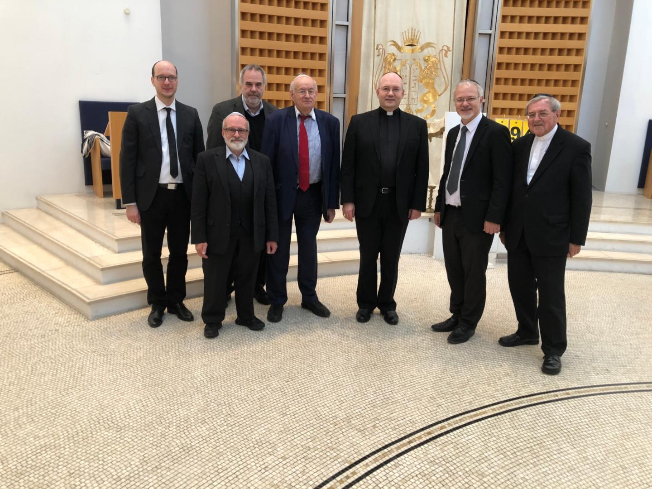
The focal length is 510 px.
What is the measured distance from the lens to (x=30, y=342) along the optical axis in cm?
287

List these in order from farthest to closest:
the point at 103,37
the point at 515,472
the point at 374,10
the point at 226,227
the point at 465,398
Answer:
the point at 374,10, the point at 103,37, the point at 226,227, the point at 465,398, the point at 515,472

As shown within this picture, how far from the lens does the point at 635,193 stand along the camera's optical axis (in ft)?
23.5

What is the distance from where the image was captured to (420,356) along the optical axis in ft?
9.35

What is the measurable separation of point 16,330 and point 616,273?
4.67 metres

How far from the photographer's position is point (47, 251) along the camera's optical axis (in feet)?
13.8

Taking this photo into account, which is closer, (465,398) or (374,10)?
(465,398)

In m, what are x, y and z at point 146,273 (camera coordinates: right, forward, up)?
(-1.10, 3.13, -0.18)

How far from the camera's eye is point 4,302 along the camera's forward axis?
11.3 ft

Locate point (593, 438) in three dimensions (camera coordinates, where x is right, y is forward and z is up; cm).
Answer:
(113, 216, -82)

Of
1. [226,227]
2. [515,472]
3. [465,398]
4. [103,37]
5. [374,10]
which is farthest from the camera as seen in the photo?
[374,10]

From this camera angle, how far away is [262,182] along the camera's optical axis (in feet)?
9.61

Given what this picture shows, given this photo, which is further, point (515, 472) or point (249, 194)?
point (249, 194)

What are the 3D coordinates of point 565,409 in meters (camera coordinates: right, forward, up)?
(1.11, 2.37, -0.77)

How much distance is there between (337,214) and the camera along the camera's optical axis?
5.07m

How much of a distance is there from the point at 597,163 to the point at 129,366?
721cm

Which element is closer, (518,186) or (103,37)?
(518,186)

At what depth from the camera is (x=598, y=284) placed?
420cm

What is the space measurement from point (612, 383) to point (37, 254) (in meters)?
4.11

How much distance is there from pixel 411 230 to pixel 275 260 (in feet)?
6.58

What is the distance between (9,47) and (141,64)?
1221mm

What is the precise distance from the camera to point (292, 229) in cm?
495

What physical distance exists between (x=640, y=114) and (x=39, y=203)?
7.47 m
